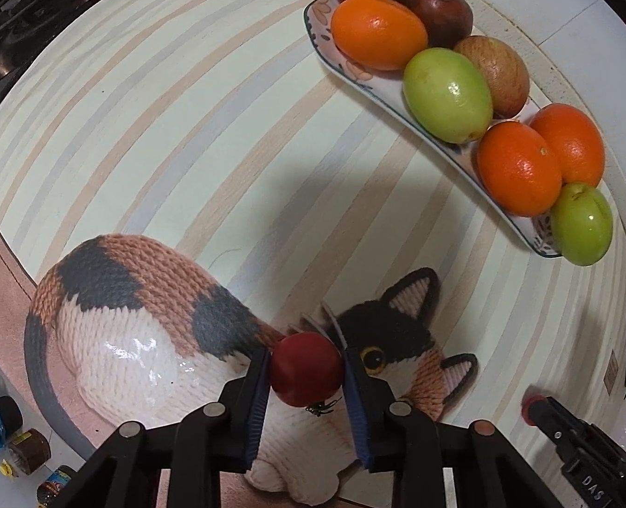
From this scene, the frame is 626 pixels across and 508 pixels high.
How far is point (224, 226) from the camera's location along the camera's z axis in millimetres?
143

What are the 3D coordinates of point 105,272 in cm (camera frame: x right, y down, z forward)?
(-11.5, 0.8, 12.8)

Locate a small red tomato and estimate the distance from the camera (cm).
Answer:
(304, 366), 10.7 cm

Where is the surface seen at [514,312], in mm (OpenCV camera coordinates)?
(151, 40, 171)

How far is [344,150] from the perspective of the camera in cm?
16.1

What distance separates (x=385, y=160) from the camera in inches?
6.51

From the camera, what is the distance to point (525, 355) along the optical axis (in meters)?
0.17

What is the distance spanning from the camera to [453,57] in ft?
0.39

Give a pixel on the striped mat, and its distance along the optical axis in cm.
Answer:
[163,129], 14.4 cm

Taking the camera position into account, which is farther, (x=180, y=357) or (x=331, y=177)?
(x=331, y=177)

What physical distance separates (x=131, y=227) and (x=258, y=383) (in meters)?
0.11

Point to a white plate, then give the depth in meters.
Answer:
(388, 83), 0.168 meters

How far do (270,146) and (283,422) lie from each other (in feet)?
0.50

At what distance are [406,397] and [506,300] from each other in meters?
0.10

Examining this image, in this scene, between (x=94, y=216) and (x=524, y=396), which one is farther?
(x=524, y=396)

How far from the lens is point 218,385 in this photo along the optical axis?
0.429 ft

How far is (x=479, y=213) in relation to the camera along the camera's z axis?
17.5cm

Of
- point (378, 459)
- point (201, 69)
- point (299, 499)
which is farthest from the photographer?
point (201, 69)

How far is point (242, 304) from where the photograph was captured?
13.9 centimetres

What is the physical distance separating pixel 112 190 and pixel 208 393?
12.9 cm
